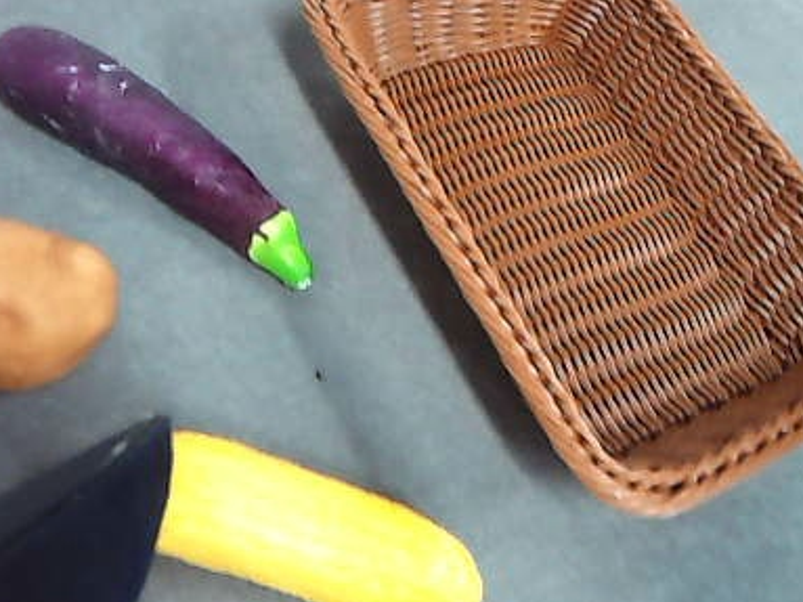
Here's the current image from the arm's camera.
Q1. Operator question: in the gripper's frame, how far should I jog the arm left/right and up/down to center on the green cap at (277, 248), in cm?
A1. left 9.4, then down 7.1

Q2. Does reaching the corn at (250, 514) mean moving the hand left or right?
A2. left

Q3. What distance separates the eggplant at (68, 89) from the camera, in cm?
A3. 40.4

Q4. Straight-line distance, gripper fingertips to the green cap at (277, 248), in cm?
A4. 29.3

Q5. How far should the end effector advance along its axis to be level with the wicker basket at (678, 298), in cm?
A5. 31.5

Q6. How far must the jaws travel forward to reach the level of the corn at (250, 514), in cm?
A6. 15.4

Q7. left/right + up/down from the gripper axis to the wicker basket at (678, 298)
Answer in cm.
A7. right 8.9, then down 11.5

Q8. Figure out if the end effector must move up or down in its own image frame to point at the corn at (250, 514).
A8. down

